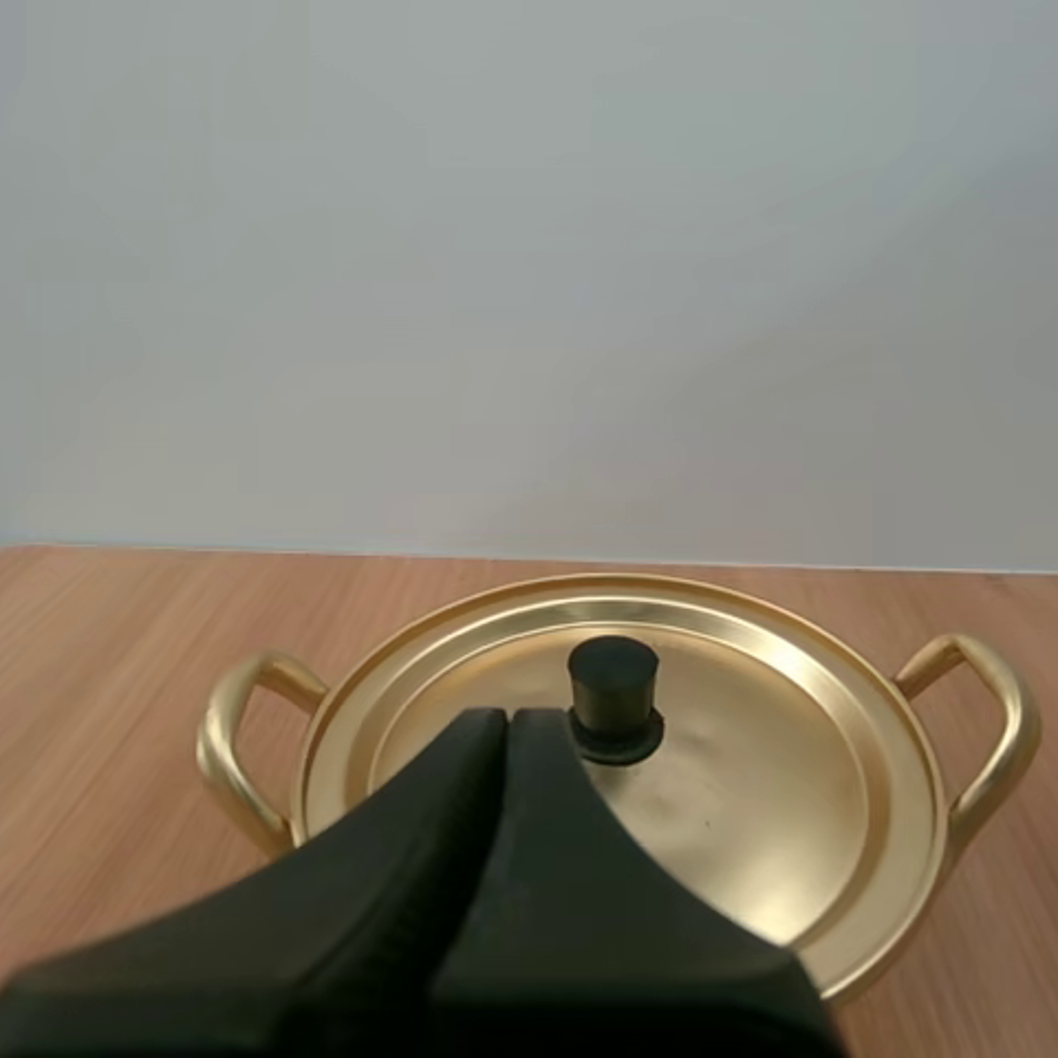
If this photo were mirrored horizontally, which would appear on the left, the black knob or the lid?
Answer: The lid
If someone said the lid is to the right of the black knob in this photo, would they be wrong?
Answer: No
